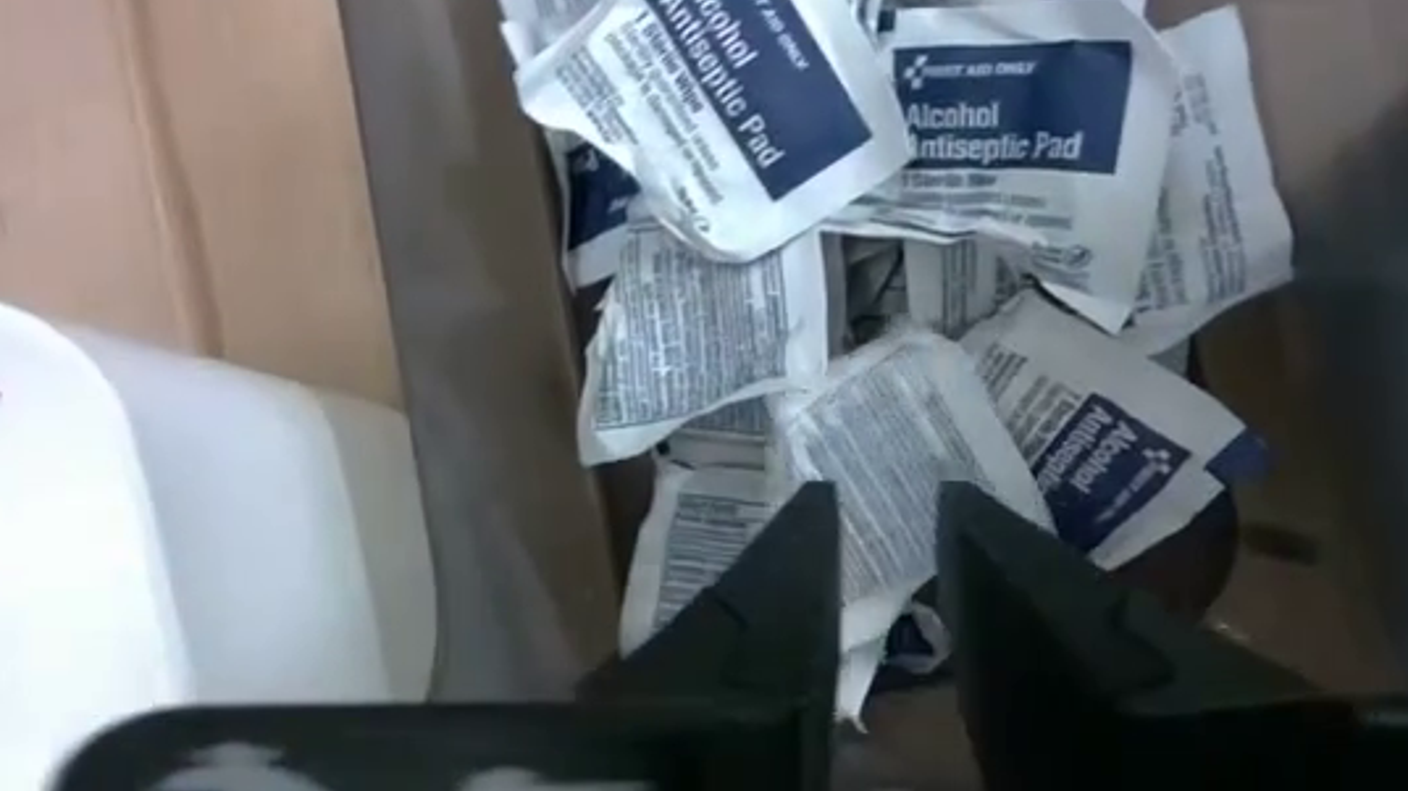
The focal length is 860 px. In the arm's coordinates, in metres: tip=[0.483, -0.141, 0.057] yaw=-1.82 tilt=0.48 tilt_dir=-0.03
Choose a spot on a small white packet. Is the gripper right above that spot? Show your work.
Small white packet: pixel (713, 324)
Spot straight below the gripper: (907, 516)
Offset right in the picture ≈ -0.032 m
Offset up in the picture ≈ 0.031 m
Picture right, in the arm's axes = (cos(yaw), sin(yaw)) = (cos(-1.82), sin(-1.82)) = (-0.247, -0.969)
Picture up, in the arm's axes = (-sin(yaw), cos(yaw)) = (0.969, -0.247)
Move = offset right × picture right + offset up × picture up = -0.032 × (-0.247, -0.969) + 0.031 × (0.969, -0.247) = (0.038, 0.023) m
New position = tip + move = (0.483, -0.141) + (0.038, 0.023) = (0.521, -0.118) m
Distance to move = √(0.038² + 0.023²) = 0.044 m
Lined up (within 0.02 m)? 0.044 ≥ 0.02, so no
